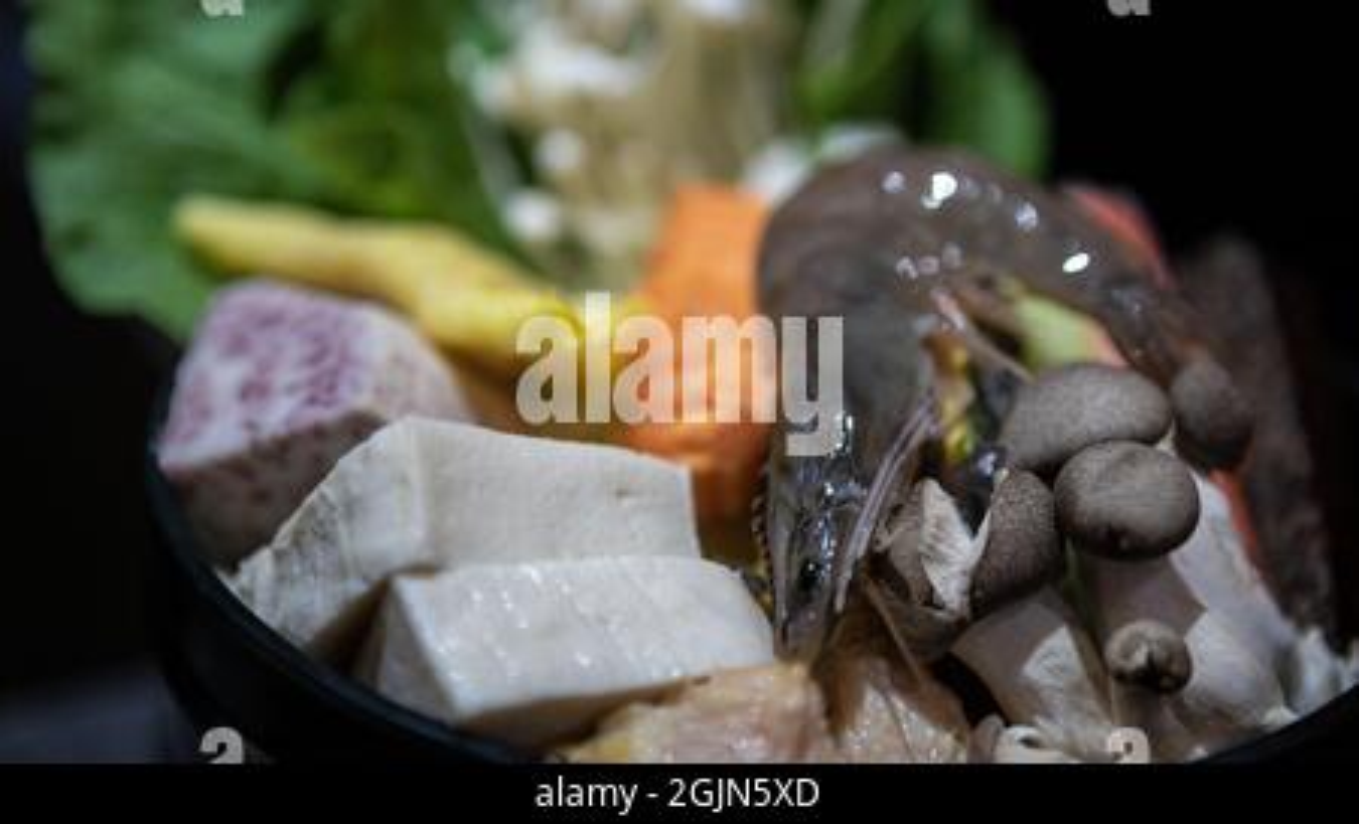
lens-to-spot at 1215,620 distance:
0.371 m
lens-to-shimeji mushroom at 998,611 distance:
0.363 m
lens-to-mushroom stem at 1215,662 distance:
0.366 m
lens-to-raw shrimp distance:
0.413 m
lens-to-brown mushroom cap at 1082,415 distance:
0.366 m
lens-to-black bowl at 273,671 distance:
0.368 m
the spot at 1037,279 camera range:
0.418 m
